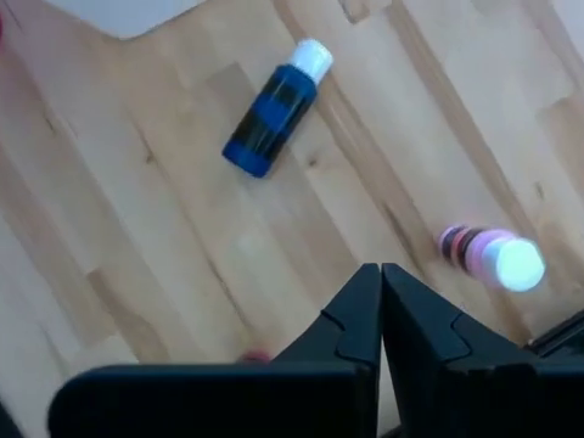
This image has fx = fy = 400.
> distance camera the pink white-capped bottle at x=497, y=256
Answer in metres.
0.206 m
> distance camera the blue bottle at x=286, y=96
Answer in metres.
0.265 m
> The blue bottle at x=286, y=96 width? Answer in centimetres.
3.0 cm
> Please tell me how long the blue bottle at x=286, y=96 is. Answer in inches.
3.9 in
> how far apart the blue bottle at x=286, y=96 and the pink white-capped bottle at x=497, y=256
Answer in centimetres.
16.6 cm
